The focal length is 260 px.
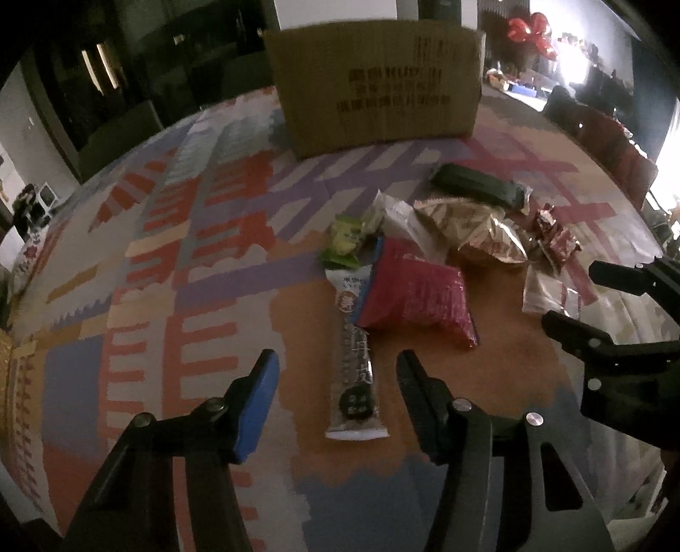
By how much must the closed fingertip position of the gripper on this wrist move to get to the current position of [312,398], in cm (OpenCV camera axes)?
(-1.4, 2.8, 1.0)

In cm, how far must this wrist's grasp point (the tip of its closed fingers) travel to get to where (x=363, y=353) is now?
1.6

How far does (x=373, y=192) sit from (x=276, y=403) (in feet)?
0.615

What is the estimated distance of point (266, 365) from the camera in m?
0.101

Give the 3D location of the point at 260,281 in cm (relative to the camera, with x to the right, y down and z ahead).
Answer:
(-5.6, -0.5, 18.6)

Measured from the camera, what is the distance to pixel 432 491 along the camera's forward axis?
0.103 metres

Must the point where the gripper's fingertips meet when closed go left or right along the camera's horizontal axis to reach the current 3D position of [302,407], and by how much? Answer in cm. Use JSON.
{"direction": "left", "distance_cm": 1.9}

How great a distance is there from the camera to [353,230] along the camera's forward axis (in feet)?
0.618

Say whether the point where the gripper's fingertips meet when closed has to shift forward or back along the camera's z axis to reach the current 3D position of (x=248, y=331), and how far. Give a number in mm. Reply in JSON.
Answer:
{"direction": "forward", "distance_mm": 36}

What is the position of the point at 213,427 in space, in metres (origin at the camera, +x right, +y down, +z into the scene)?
(-0.037, 0.042, 0.064)

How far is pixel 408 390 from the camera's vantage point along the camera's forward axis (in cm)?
9.5

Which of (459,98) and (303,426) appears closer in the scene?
(303,426)

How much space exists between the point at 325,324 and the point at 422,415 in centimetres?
9.5

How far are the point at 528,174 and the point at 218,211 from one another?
35.1 centimetres

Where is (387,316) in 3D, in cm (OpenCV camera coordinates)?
(2.7, 1.5, 13.9)

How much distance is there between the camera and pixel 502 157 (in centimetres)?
24.3

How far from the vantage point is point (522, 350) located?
0.135m

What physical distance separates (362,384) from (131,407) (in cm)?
18.0

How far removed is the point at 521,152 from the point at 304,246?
0.314 meters

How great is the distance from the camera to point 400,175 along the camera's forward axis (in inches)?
9.13

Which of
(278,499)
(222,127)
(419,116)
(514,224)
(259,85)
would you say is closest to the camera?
(278,499)

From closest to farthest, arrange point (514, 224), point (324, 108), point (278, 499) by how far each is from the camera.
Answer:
point (278, 499), point (514, 224), point (324, 108)

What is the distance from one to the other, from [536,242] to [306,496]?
0.771 feet

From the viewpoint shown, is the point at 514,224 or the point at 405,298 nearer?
the point at 405,298

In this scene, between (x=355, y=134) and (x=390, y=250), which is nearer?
(x=390, y=250)

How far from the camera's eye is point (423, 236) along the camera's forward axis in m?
0.170

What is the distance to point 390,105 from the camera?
22.0 centimetres
